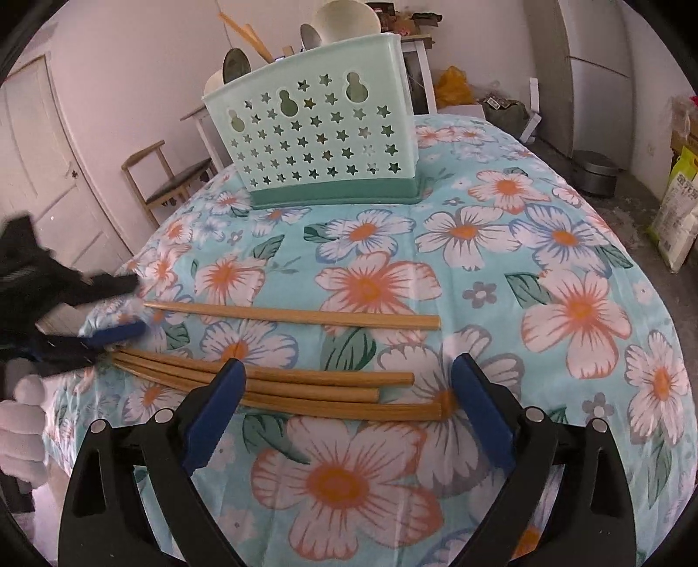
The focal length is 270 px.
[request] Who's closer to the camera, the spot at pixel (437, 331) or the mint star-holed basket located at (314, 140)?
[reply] The spot at pixel (437, 331), it seems.
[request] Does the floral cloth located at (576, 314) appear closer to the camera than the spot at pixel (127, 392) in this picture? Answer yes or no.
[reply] Yes
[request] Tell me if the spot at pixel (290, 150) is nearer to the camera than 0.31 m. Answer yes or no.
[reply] Yes
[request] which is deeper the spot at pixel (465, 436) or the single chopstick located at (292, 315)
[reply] My answer is the single chopstick located at (292, 315).
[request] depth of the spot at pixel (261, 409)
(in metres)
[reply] It's about 0.108 m away.
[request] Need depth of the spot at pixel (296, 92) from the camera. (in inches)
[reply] Looks like 6.5 in.
